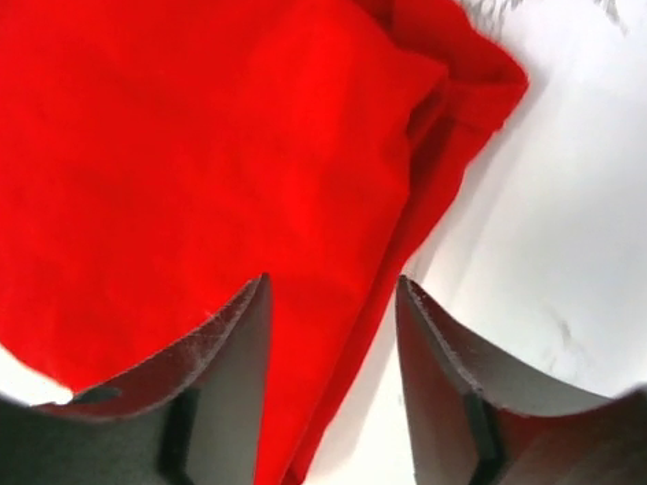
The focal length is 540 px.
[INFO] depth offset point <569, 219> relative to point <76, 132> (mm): -39
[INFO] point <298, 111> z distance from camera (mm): 188
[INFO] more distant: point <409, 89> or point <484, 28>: point <484, 28>
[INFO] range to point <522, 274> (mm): 197
